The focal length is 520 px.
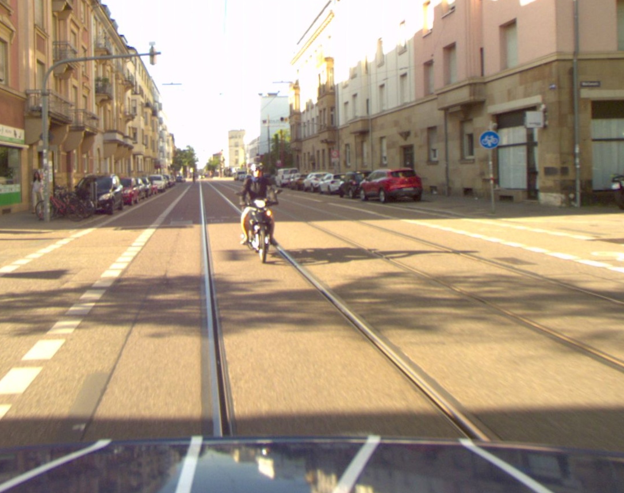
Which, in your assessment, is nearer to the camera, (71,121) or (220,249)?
(220,249)

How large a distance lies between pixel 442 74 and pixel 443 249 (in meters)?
17.4

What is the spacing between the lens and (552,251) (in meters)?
11.1

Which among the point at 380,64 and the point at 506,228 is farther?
the point at 380,64

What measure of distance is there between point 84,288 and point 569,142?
58.5ft

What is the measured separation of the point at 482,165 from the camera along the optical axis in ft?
81.8

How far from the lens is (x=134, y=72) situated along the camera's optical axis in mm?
56449

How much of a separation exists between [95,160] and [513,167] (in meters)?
26.1

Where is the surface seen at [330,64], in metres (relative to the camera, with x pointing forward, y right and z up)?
(46.99, 1.39, 16.39)

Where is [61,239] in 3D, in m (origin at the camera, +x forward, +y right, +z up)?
(13.03, -6.71, 0.14)

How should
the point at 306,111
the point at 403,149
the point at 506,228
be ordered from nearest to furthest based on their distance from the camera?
the point at 506,228 < the point at 403,149 < the point at 306,111

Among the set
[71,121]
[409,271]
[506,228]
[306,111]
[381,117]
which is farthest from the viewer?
[306,111]

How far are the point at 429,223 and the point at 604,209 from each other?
6974 millimetres

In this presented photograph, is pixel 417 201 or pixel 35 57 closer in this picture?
pixel 35 57

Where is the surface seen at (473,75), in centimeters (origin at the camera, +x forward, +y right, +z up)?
(2374, 664, 743)

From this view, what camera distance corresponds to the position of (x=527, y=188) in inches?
878

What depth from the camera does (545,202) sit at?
69.0 ft

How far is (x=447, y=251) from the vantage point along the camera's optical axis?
11.0 m

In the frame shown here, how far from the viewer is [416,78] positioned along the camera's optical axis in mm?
30475

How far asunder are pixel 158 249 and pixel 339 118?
3787 cm

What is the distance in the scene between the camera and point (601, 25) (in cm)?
1946

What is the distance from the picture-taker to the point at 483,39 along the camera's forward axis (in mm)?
23413

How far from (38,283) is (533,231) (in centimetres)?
1143
